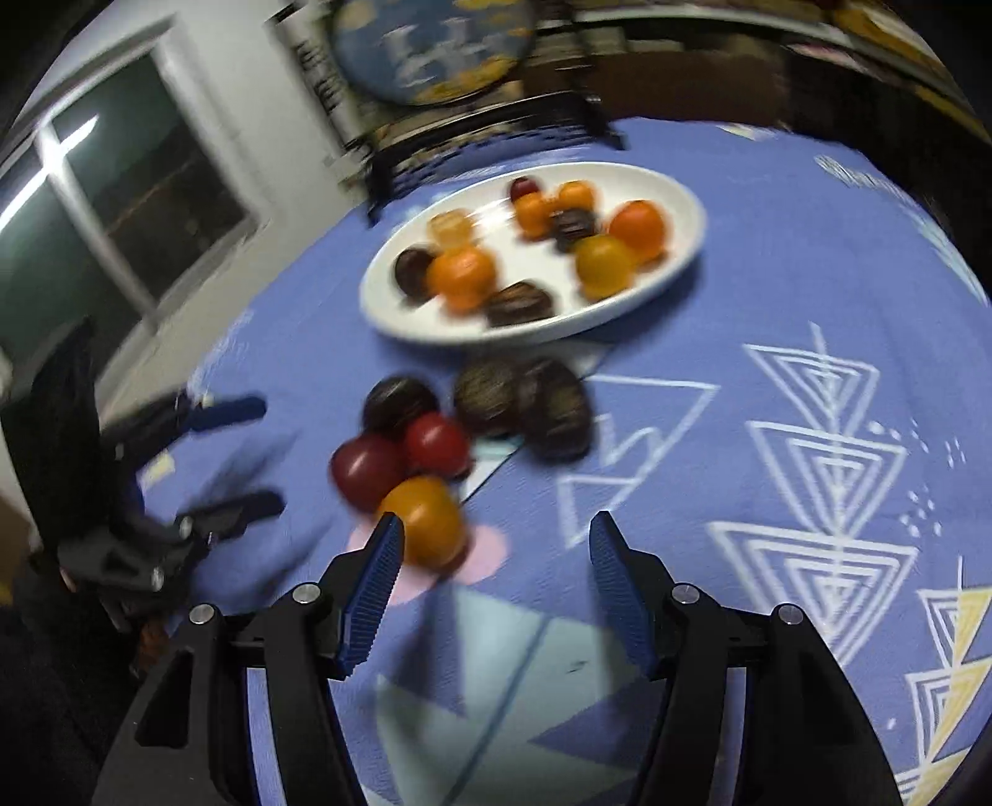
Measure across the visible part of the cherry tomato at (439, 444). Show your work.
Actual size ≈ 3.0 cm
Opposite edges: (405, 434), (470, 453)
Size in the image = √((470 − 405)² + (453 − 434)²) = 68 px
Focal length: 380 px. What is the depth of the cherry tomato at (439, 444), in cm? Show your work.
Depth = focal length × actual size / size in the image = 380 × 3.0 / 68 = 16.8 cm
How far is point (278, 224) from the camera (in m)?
1.09
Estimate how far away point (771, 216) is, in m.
0.23
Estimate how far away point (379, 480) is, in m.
0.16
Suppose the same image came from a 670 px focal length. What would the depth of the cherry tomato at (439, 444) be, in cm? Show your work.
Depth = focal length × actual size / size in the image = 670 × 3.0 / 68 = 29.6 cm
